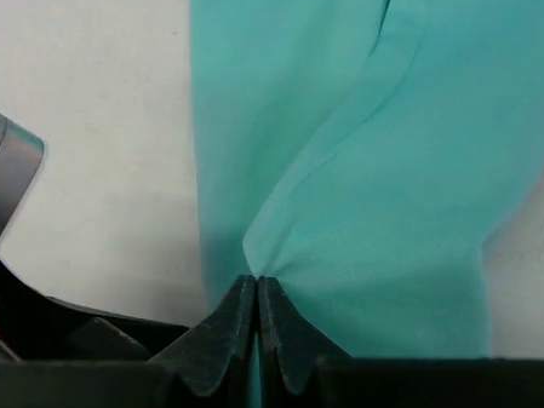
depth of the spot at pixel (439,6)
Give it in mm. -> 217
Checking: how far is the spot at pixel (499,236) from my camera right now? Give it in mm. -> 210
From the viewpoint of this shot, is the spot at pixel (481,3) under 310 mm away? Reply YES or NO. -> YES
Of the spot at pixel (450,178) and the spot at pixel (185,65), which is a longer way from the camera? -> spot at pixel (185,65)
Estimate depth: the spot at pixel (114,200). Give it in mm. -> 270
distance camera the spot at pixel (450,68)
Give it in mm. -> 213
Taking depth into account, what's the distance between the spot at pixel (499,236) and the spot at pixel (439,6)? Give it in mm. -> 106
